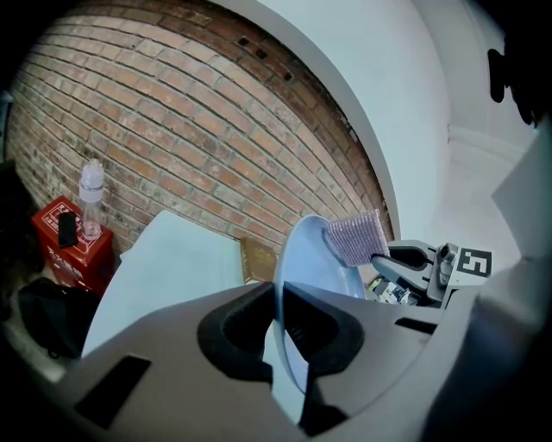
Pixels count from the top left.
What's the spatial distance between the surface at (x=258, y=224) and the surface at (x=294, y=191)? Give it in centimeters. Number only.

20.1

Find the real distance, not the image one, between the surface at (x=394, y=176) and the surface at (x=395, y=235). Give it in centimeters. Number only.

98.5

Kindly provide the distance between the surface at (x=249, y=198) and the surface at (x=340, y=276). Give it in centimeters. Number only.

38.6

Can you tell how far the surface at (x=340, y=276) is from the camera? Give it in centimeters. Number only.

19.4

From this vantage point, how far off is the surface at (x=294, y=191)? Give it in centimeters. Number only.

52.0

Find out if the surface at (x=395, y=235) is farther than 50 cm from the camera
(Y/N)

Y

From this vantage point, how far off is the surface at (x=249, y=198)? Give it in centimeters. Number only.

47.2

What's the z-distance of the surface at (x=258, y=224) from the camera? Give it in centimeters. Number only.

53.9

